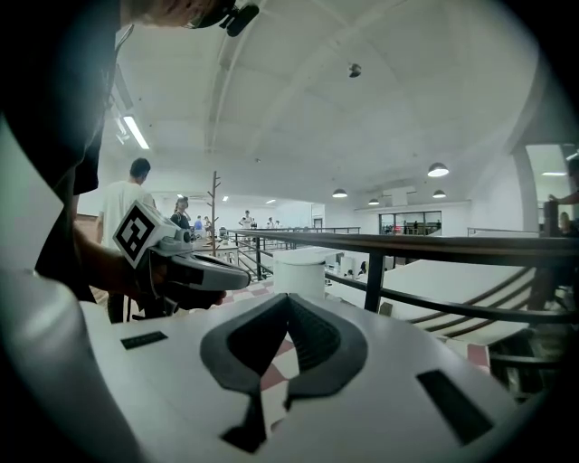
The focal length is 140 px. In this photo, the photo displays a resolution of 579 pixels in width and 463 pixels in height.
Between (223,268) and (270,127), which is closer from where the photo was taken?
(223,268)

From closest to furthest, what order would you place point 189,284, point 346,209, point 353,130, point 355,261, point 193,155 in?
point 189,284, point 353,130, point 193,155, point 346,209, point 355,261

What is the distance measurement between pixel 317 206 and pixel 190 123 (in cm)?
533.3

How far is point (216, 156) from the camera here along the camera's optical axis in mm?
3741

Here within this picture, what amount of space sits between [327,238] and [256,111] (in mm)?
3299

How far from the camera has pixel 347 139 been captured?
3406 millimetres

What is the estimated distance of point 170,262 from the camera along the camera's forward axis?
0.428ft

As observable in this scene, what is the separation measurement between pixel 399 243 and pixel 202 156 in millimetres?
5021

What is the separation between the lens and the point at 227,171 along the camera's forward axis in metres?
4.082

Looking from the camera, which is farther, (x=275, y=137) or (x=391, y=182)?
(x=391, y=182)

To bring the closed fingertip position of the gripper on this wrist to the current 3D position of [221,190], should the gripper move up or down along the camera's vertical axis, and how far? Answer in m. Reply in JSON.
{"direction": "up", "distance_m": 1.339}

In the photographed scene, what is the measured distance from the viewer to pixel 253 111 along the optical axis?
2419mm

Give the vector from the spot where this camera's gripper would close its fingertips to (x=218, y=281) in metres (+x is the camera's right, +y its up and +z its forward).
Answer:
(-0.084, -0.014, 0.047)

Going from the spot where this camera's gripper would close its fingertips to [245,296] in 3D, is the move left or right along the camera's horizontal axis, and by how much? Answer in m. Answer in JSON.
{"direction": "left", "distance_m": 0.210}

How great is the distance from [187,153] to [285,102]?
3225mm

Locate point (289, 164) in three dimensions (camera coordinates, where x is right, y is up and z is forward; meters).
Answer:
(-0.039, 2.373, 4.759)

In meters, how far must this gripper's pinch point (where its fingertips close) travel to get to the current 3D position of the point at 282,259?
0.256

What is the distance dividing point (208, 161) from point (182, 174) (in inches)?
37.33

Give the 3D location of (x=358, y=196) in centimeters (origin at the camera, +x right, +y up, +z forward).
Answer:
(327.7, 153.1, 611.9)

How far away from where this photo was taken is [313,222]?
6.036 m

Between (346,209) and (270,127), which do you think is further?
(346,209)

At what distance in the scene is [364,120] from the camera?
2.587 metres

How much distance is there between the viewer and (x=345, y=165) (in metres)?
4.798

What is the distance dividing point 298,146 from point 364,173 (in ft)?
10.517

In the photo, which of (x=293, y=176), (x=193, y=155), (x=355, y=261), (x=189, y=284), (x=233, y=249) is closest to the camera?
(x=189, y=284)

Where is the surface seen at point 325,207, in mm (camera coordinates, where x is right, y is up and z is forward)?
(1505, 913, 5852)

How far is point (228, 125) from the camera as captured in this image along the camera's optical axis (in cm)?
272.0
